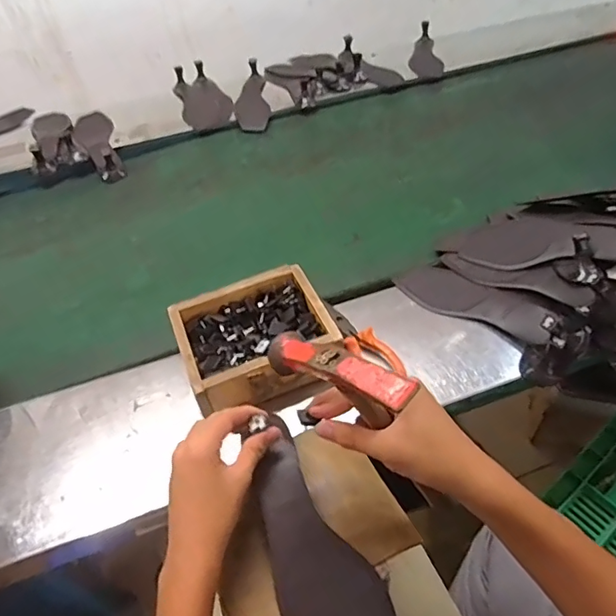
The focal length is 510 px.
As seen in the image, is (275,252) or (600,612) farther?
(275,252)

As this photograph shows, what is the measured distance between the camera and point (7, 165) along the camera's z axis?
1.100m

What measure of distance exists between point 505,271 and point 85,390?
57.5 cm

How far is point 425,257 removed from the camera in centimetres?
75.5

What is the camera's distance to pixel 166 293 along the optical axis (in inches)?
31.80

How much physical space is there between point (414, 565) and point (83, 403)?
1.438ft

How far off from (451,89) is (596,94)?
0.293m

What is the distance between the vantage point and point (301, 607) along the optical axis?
1.364 ft

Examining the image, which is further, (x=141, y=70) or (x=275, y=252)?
(x=141, y=70)

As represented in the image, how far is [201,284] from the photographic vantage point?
813 mm

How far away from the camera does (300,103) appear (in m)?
1.100

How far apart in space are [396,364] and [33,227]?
0.724 m

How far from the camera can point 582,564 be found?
36.7 cm

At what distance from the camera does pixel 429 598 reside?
0.560 meters

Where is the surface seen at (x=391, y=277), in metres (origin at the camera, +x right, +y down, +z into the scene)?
(0.120, -0.045, 0.739)

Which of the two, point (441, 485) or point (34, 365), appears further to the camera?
point (34, 365)

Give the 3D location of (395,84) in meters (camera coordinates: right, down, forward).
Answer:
(0.198, -0.508, 1.162)

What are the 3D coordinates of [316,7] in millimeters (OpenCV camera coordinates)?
(29, -1056, 1794)

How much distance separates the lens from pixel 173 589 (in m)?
0.390

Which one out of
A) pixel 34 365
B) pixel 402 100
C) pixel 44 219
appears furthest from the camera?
pixel 402 100

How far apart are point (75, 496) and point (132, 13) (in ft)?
5.542

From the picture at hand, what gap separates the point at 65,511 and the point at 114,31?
168.4 centimetres

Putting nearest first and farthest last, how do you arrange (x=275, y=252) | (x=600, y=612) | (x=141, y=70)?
1. (x=600, y=612)
2. (x=275, y=252)
3. (x=141, y=70)
